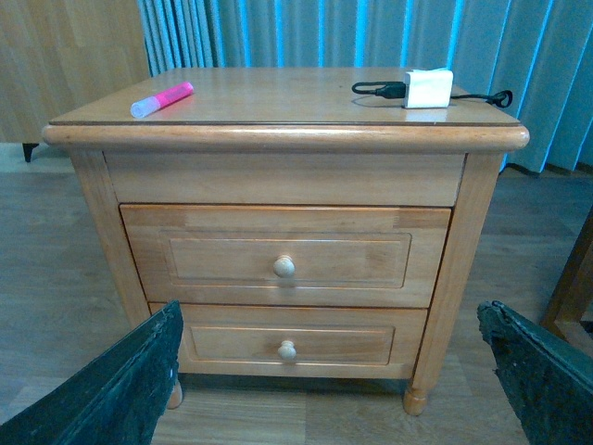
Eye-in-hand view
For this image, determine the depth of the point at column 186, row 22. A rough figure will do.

120 centimeters

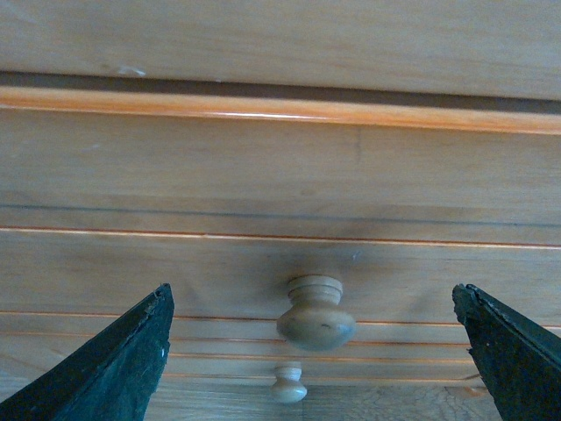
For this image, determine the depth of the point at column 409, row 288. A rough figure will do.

11 centimeters

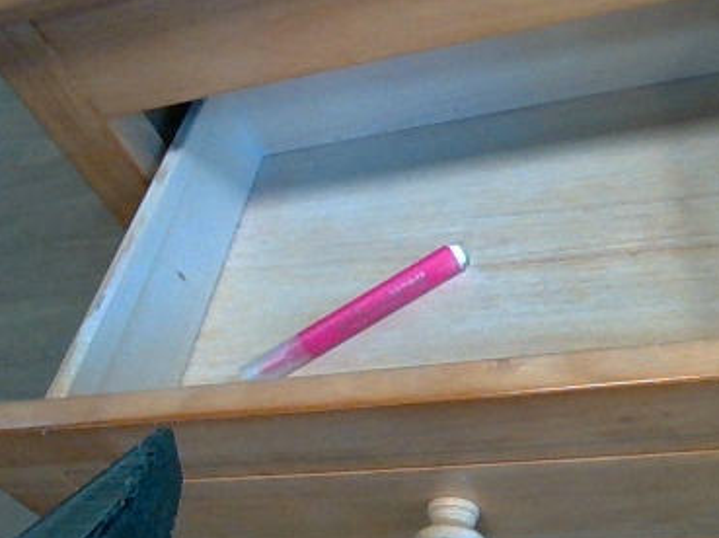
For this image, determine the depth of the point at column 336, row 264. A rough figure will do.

44 centimeters

